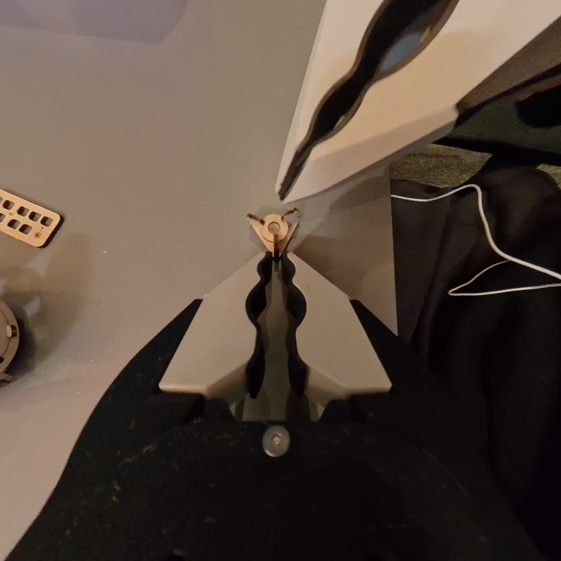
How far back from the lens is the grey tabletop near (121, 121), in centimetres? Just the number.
17.4

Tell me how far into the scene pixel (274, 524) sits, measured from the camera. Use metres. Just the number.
0.040

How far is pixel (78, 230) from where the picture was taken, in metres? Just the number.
0.156

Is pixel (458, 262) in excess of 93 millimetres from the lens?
yes

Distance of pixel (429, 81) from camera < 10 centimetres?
yes

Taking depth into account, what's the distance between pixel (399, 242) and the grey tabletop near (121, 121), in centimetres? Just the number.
25.3

